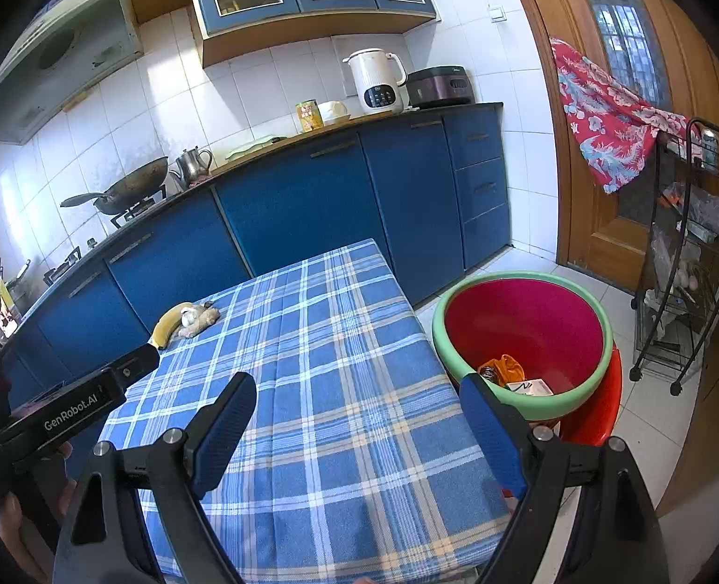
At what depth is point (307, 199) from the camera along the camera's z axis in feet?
2.671

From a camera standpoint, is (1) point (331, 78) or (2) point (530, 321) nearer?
(2) point (530, 321)

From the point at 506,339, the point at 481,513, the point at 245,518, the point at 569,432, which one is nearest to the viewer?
the point at 481,513

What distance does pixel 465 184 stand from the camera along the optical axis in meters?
1.103

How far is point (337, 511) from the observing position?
0.592 feet

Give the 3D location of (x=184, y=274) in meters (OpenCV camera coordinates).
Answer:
(-0.501, -0.051, 0.708)

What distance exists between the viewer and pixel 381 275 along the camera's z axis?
0.462 m

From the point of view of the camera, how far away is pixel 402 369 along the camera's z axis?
29.3cm

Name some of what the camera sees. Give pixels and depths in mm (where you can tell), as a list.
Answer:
- wrappers (503, 369): 482 mm
- white box (531, 388)
- basin (526, 411)

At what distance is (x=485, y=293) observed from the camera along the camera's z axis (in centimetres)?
42.4

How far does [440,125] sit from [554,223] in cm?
72.5

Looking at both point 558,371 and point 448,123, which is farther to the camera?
point 448,123

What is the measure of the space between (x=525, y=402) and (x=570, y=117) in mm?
1137

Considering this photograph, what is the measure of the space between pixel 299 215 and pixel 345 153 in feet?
0.795

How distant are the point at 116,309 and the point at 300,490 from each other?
0.793 metres

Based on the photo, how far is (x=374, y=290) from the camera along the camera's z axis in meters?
0.434

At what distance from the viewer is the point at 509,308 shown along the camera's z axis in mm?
434

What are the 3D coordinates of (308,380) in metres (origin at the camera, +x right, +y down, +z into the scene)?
(-0.059, 0.102, 0.315)
